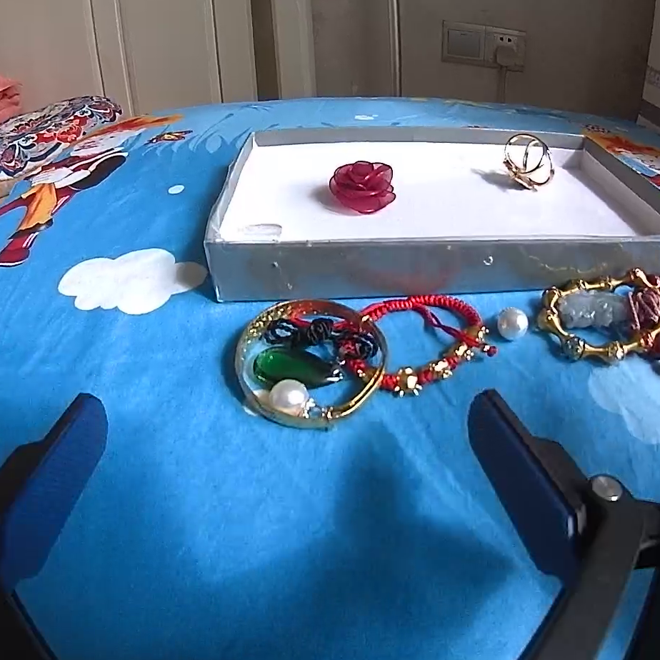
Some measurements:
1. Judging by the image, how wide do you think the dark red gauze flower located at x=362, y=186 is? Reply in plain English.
A gripper closing on the dark red gauze flower located at x=362, y=186 needs an opening of about 37 mm.
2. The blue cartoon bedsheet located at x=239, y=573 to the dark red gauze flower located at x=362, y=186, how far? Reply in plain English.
The segment joining the blue cartoon bedsheet located at x=239, y=573 and the dark red gauze flower located at x=362, y=186 has a length of 219 mm.
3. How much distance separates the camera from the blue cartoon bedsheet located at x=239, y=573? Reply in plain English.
Looking through the camera, the blue cartoon bedsheet located at x=239, y=573 is about 105 mm away.
